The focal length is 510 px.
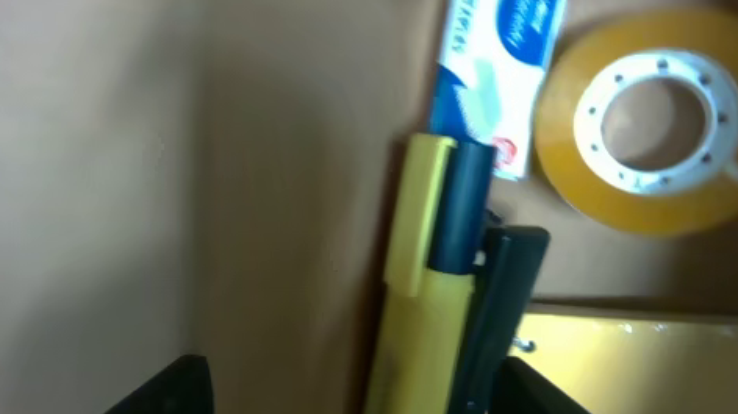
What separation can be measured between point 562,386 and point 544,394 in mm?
78

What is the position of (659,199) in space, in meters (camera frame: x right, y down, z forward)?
(0.074, -0.002, 0.133)

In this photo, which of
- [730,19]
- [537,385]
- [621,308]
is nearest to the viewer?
[537,385]

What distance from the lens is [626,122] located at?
138mm

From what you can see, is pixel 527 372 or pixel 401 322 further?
pixel 401 322

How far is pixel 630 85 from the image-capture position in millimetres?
134

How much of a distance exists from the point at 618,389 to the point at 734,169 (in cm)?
6.5

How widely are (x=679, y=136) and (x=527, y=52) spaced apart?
45mm

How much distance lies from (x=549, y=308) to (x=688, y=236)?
0.041 metres

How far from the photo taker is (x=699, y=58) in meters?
0.128

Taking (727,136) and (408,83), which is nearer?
(727,136)

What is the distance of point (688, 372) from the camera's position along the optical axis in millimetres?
138

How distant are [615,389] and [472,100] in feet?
0.293

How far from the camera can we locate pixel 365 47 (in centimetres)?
13.4

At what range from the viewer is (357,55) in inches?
5.13

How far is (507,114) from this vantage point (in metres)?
0.143

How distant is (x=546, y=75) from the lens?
0.458 feet

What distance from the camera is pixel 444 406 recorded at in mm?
137

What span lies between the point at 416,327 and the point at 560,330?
0.043 metres

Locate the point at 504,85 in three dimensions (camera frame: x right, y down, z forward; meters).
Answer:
(0.037, -0.034, 0.142)

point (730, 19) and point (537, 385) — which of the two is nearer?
point (537, 385)

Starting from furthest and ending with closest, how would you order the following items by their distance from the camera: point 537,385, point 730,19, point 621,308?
point 621,308, point 730,19, point 537,385

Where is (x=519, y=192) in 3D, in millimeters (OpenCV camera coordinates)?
(45, -4, 154)
